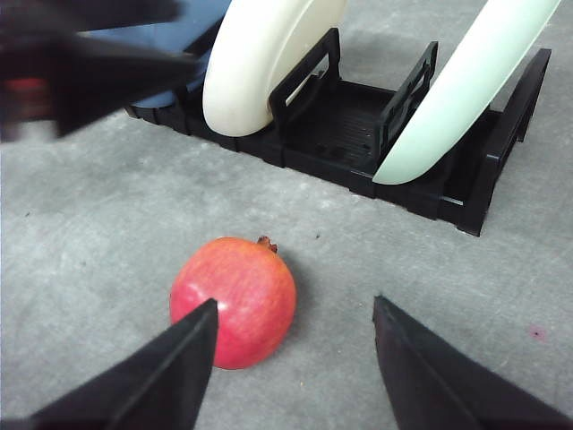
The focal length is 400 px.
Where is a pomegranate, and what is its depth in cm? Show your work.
Location: (239, 272)
Edge pixels: (194, 254), (281, 340)
Apparent size = √((281 − 194)² + (340 − 254)²) = 122 px
Actual size ≈ 7.5 cm
Depth = focal length × actual size ÷ apparent size = 400 × 7.5 ÷ 122 = 24.6 cm
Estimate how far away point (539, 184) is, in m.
0.31
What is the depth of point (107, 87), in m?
0.22
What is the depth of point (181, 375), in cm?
9.2
